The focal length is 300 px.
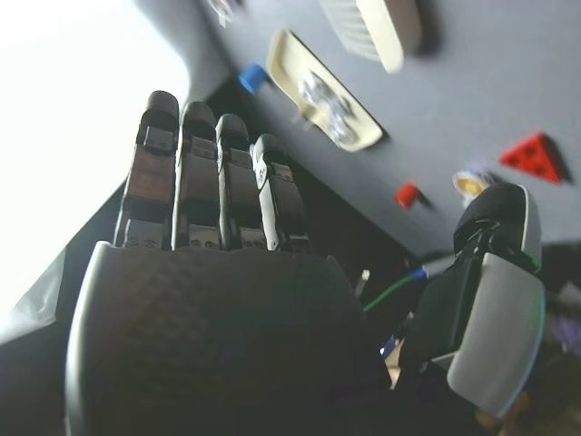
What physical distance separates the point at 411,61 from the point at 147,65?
0.505 meters

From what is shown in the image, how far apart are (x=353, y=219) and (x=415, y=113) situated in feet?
1.756

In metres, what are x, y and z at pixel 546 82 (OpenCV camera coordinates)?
(0.170, -0.108, 0.200)

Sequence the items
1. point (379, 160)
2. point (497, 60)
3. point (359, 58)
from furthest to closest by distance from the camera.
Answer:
1. point (379, 160)
2. point (359, 58)
3. point (497, 60)

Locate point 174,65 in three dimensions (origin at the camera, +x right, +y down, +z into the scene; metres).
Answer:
(-0.246, -0.342, 0.586)

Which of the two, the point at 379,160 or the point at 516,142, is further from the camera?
the point at 379,160

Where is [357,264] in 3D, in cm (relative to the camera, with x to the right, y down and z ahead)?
(16.2, 7.1, 86.1)

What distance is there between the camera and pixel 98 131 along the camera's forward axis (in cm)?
56.6

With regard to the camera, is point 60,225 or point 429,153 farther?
point 60,225

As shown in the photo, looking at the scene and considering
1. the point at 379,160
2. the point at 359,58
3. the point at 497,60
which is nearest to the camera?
the point at 497,60

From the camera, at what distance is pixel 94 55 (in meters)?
0.491

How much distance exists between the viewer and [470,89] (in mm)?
251

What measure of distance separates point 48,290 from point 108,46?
1.702 ft

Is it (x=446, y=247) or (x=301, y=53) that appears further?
(x=446, y=247)

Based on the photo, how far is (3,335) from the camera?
616 mm

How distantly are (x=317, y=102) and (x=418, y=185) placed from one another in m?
0.202

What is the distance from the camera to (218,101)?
69.1cm

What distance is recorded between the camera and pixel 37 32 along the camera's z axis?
0.425 m

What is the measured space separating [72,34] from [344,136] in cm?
45.7

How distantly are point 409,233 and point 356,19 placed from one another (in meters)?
0.513

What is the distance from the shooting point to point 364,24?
10.61 inches

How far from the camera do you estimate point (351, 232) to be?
859 millimetres

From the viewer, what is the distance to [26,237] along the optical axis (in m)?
0.597
